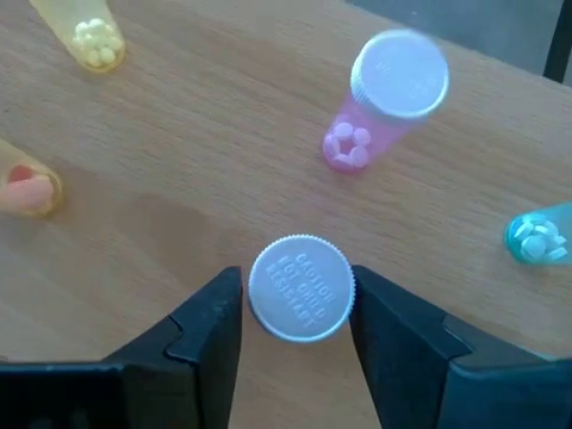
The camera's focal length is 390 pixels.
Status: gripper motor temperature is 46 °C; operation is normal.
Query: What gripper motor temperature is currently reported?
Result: 46 °C
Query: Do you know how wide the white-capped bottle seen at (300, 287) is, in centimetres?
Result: 2.5 cm
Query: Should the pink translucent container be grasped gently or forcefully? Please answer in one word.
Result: Gently
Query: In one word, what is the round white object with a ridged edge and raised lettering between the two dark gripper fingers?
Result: Cap
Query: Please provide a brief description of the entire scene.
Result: Several translucent pill bottles in yellow-orange, pink and teal are spread across a light wooden surface, with pills visible inside them. Two dark gripper fingers are positioned on either side of a white child-resistant cap near the lower centre of the view.
